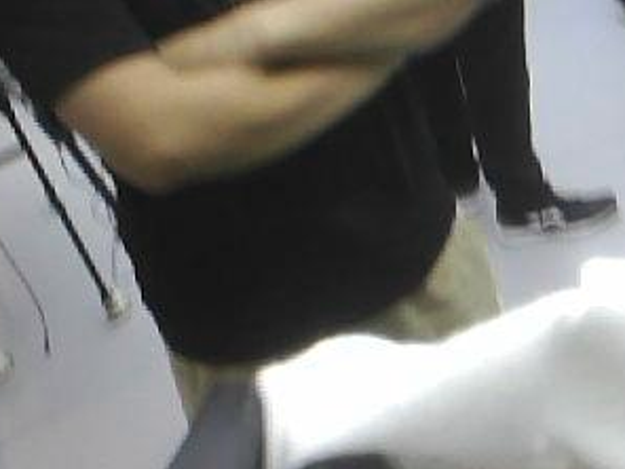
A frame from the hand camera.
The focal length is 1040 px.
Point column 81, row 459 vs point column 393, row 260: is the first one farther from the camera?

Yes

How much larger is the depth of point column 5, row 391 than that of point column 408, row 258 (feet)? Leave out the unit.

6.0

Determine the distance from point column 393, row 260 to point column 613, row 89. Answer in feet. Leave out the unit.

7.4

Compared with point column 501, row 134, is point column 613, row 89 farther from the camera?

Yes

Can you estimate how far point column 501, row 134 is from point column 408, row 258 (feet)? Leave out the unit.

4.7

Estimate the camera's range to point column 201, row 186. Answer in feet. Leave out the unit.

3.0

